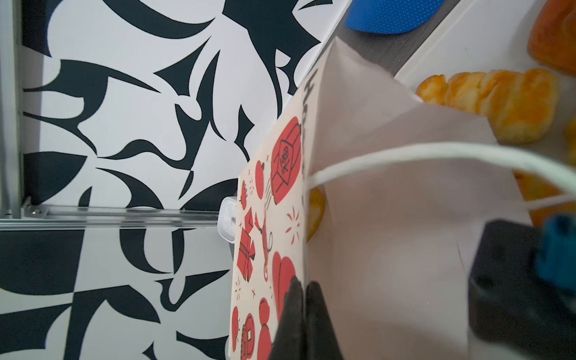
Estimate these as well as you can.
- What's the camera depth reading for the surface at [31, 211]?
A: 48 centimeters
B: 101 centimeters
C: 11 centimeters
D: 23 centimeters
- A: 48 centimeters
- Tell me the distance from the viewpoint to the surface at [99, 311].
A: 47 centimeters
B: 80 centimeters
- A: 47 centimeters
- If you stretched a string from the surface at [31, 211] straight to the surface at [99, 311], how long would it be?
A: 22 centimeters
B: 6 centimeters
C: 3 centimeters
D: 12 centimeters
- A: 22 centimeters
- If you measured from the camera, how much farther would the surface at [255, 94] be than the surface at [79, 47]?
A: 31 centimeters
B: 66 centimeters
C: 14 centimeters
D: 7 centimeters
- C: 14 centimeters
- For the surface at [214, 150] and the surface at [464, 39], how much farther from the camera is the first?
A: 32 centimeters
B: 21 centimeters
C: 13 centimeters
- A: 32 centimeters
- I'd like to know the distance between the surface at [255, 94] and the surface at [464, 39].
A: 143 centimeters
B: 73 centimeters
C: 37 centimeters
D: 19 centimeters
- C: 37 centimeters
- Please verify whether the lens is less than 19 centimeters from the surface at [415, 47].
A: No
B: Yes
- A: No
